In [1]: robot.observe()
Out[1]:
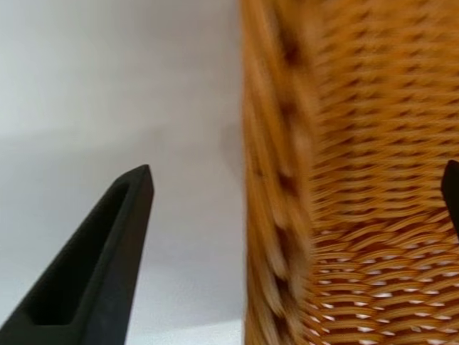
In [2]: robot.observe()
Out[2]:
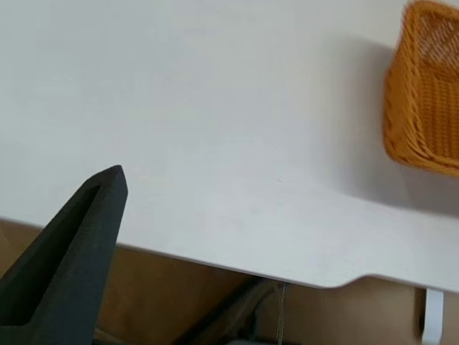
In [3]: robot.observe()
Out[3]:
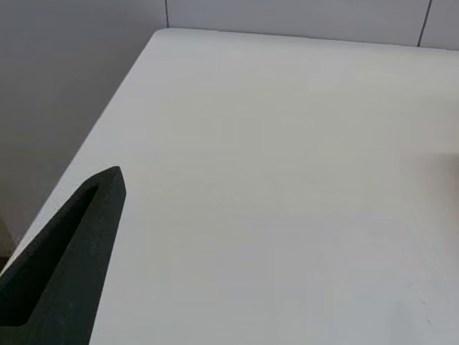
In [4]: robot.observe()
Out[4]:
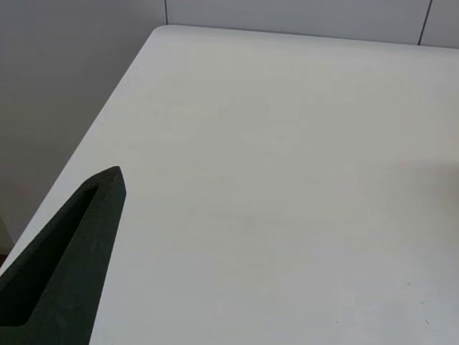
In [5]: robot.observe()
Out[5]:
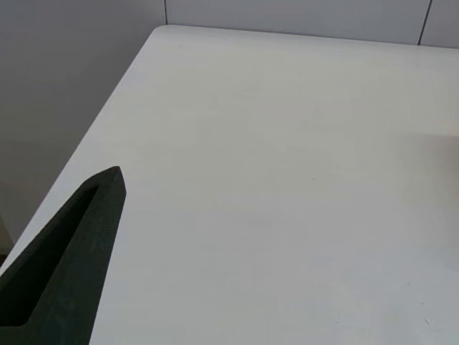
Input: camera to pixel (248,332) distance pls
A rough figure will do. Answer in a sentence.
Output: Along the camera's viewing axis, pixel (248,332) is 318 mm out.
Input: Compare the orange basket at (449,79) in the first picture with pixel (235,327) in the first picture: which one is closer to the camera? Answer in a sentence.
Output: Between the orange basket at (449,79) in the first picture and pixel (235,327) in the first picture, the one that comes first in depth is the orange basket at (449,79) in the first picture.
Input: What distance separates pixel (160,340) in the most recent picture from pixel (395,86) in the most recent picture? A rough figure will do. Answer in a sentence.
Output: The straight-line distance between pixel (160,340) in the most recent picture and pixel (395,86) in the most recent picture is 458 mm.
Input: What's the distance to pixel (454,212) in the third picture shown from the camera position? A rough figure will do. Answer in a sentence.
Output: Pixel (454,212) in the third picture shown sits 415 mm from the camera.
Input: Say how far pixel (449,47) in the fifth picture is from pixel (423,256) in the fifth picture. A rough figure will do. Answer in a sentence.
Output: The Euclidean distance from pixel (449,47) in the fifth picture to pixel (423,256) in the fifth picture measures 459 mm.
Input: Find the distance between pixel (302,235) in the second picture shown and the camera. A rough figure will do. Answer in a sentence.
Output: Seen from the camera, pixel (302,235) in the second picture shown lies at a depth of 462 mm.
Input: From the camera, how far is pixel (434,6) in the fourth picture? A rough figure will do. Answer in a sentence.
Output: Pixel (434,6) in the fourth picture appears at a camera distance of 666 mm.
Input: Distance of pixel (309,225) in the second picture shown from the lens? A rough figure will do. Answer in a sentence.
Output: Pixel (309,225) in the second picture shown appears at a camera distance of 467 mm.
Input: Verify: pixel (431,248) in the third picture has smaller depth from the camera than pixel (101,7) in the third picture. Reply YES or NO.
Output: YES
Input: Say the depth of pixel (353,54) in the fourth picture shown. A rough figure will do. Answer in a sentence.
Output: The distance from the camera to pixel (353,54) in the fourth picture shown is 678 mm.
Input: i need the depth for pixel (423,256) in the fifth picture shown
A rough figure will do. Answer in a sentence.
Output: The range from the camera to pixel (423,256) in the fifth picture shown is 372 mm.
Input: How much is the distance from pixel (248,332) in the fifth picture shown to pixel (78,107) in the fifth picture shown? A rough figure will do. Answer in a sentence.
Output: Taking depth into account, pixel (248,332) in the fifth picture shown and pixel (78,107) in the fifth picture shown are 656 mm apart.
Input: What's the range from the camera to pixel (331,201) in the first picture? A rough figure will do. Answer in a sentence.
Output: The distance from the camera to pixel (331,201) in the first picture is 193 mm.
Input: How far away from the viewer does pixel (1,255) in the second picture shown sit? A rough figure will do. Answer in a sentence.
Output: The depth at pixel (1,255) in the second picture shown is 1029 mm.
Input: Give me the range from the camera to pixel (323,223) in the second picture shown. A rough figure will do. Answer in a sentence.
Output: The z-distance from the camera to pixel (323,223) in the second picture shown is 471 mm.
